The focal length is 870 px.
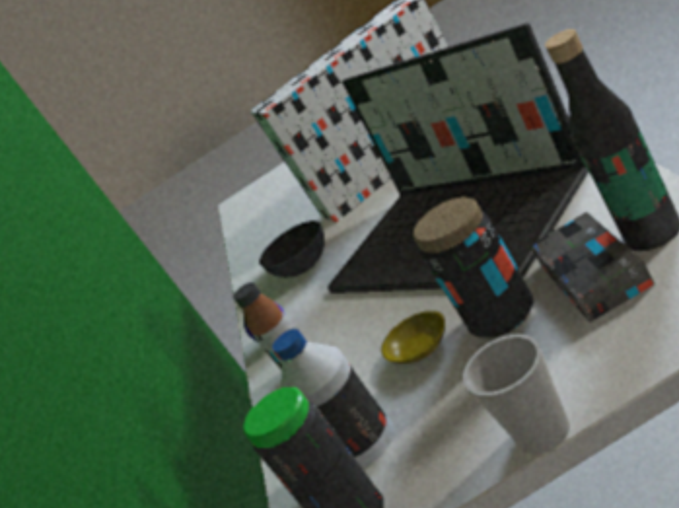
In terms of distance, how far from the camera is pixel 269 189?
163.1 cm

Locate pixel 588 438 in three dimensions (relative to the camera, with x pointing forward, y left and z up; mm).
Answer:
(722, -207, -153)

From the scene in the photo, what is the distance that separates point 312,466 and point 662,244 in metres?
0.412

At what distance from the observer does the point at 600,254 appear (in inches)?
33.42

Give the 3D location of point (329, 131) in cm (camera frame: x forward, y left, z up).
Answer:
(129.9, 1.5, 18.4)

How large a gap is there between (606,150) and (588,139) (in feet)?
0.065

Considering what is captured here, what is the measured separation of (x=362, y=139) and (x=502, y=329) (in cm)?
53.5

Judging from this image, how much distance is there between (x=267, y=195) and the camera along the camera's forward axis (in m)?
1.610

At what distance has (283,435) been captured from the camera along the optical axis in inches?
27.53

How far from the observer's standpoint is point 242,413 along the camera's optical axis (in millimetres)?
1663

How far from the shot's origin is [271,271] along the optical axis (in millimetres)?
1232

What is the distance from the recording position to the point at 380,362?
3.155 feet

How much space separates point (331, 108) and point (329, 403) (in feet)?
1.997

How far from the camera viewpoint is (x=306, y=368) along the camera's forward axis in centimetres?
79.7

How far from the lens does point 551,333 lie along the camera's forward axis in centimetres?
84.1

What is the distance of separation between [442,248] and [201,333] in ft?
3.244

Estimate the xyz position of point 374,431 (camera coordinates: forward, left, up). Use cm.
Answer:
(82.7, -3.3, -16.8)
